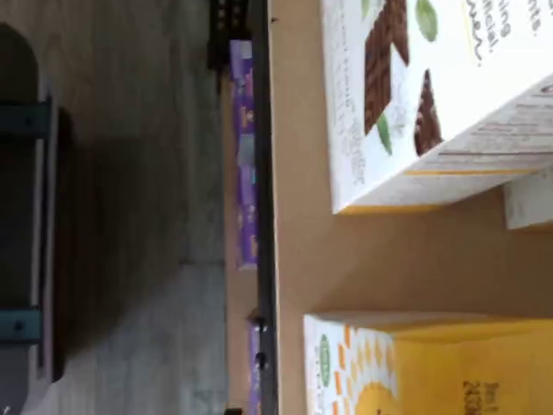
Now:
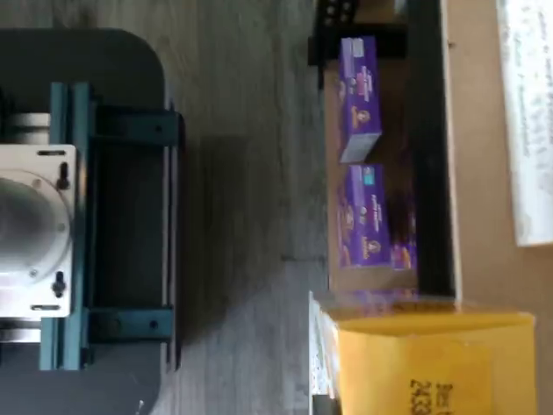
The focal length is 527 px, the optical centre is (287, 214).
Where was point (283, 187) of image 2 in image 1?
[180, 189]
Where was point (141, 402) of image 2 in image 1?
[7, 408]
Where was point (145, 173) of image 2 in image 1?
[16, 167]
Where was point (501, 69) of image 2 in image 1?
[322, 46]
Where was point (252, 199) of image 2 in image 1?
[148, 202]
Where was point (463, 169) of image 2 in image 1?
[284, 140]
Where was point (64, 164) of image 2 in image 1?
out of view
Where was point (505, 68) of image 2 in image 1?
[323, 44]
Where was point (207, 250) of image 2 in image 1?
[99, 255]
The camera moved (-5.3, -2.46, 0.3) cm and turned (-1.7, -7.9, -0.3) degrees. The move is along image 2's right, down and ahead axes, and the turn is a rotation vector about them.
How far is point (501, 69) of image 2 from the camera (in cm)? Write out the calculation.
In image 1: (322, 46)
Lens distortion: small
Corrected for the turn = (322, 46) rotated by (1.7, 7.9, 0.3) degrees = (398, 26)
Shift in x = 398 − 501 = -103 px
Pixels from centre = 398 − 287 = 111 px
Depth = (focal length × move right − pixels from centre × move ahead) ÷ shift = (527 × (-5.3) − 111 × 0.3) ÷ (-103) = (-2793.1 − 33.3) ÷ (-103) = -2826.4 ÷ (-103) = 27.4 cm
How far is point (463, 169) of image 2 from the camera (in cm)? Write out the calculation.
In image 1: (284, 140)
Lens distortion: small
Corrected for the turn = (284, 140) rotated by (1.7, 7.9, 0.3) degrees = (358, 123)
Shift in x = 358 − 463 = -105 px
Pixels from centre = 358 − 287 = 71 px
Depth = (focal length × move right − pixels from centre × move ahead) ÷ shift = (527 × (-5.3) − 71 × 0.3) ÷ (-105) = (-2793.1 − 21.3) ÷ (-105) = -2814.4 ÷ (-105) = 26.8 cm
